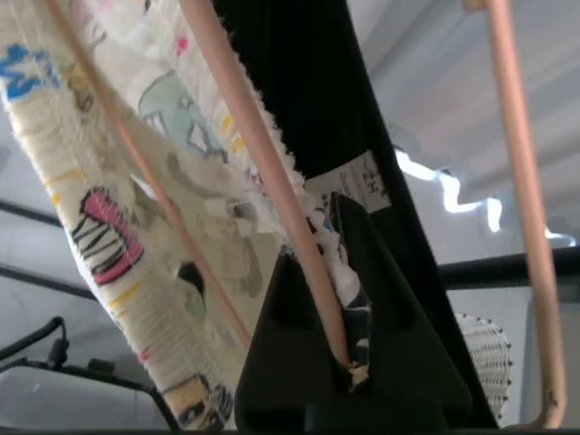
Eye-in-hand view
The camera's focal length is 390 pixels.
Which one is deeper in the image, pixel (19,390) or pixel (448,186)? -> pixel (448,186)
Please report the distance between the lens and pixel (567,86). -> 802 mm
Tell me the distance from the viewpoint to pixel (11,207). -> 938 mm
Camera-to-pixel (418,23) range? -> 795 mm
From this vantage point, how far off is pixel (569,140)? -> 930 mm
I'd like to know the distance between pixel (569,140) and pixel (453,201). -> 432 mm
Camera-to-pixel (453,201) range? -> 1325 mm
